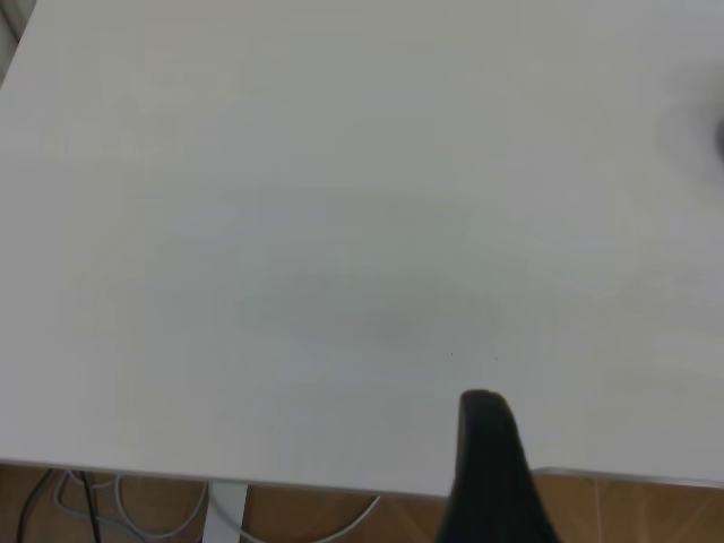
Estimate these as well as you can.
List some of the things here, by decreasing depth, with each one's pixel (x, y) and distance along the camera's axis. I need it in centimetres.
- black cable: [29, 501], 135.7 cm
- white cable: [82, 515], 134.5 cm

